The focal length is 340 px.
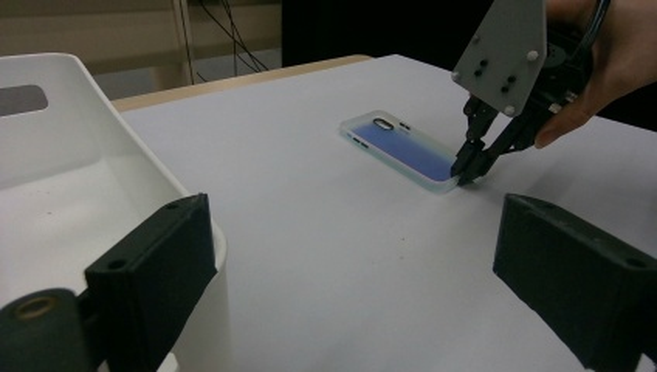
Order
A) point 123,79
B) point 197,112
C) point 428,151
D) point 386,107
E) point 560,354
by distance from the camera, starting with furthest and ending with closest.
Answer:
point 123,79 > point 386,107 > point 197,112 > point 428,151 > point 560,354

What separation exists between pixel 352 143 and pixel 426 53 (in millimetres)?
923

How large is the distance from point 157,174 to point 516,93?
0.21 meters

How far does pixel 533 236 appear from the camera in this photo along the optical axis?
8.1cm

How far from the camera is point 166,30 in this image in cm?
149.3

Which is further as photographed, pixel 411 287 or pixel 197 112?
pixel 197 112

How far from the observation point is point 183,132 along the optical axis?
1.201 feet

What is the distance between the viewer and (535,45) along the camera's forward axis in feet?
0.65

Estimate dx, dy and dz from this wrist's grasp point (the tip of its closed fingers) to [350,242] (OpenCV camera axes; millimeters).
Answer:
(7, 35, 139)

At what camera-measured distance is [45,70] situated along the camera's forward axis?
261mm

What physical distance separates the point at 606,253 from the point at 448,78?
0.60 m

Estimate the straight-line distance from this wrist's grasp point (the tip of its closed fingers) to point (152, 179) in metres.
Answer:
0.11

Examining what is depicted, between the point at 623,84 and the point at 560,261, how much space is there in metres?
0.23

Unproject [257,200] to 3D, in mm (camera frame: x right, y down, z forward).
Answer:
(-59, 12, 281)

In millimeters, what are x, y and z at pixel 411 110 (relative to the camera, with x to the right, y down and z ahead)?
(116, -105, 468)

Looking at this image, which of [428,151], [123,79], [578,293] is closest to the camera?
[578,293]

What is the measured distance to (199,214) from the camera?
0.278ft

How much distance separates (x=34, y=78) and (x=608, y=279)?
357 mm

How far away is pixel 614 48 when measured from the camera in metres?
0.23

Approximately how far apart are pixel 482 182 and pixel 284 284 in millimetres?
230

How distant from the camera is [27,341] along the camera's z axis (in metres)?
0.05

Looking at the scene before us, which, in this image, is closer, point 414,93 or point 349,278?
point 349,278

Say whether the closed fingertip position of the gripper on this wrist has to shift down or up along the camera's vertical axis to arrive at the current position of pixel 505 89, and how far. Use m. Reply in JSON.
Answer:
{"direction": "up", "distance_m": 0.071}

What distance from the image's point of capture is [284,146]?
0.36 metres

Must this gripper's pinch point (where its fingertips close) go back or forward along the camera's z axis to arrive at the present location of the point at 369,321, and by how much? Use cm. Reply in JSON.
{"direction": "forward", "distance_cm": 8.5}

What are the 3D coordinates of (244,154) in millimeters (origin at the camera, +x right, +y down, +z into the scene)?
(-85, -33, 341)

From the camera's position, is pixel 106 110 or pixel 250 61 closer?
pixel 106 110
